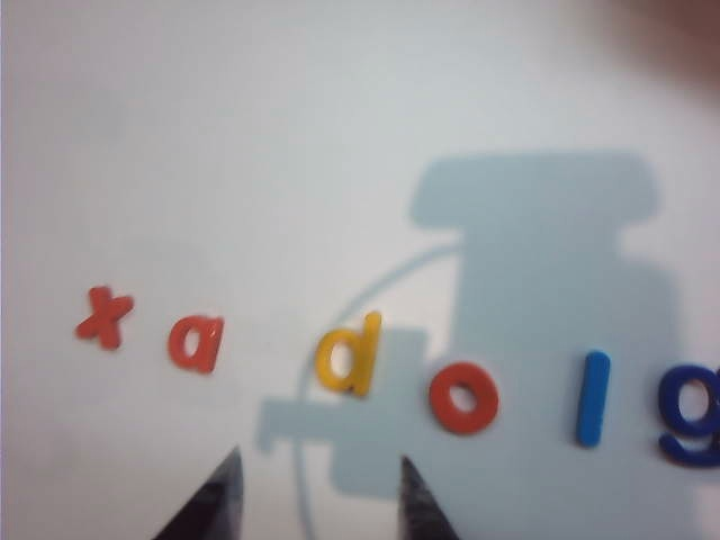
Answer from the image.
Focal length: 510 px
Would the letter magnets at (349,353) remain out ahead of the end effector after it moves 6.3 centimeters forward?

Yes

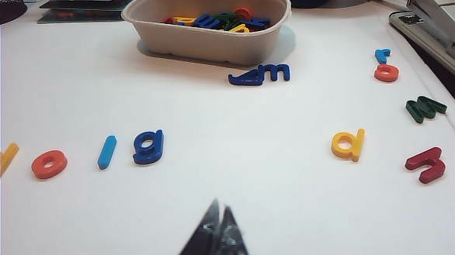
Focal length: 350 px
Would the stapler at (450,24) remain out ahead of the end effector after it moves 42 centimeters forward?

No

